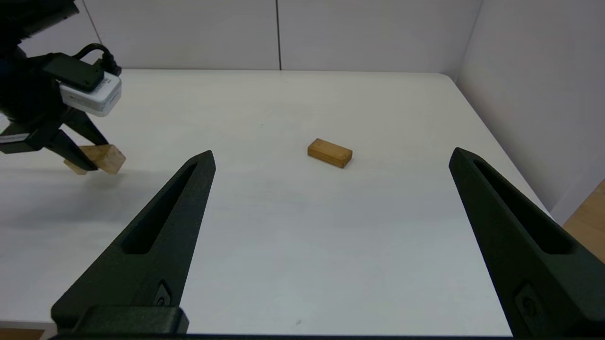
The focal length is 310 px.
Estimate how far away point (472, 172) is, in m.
0.105
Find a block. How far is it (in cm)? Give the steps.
Location: (326, 151)
Endpoints: (309, 145), (350, 160)
Size in pixels = √((350 − 309)² + (160 − 145)²) = 44 px
True size ≈ 6.4 cm
Depth = focal length × true size ÷ size in pixels = 310 × 6.4 ÷ 44 = 45.1 cm
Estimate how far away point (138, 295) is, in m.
0.065
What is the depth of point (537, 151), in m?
0.420
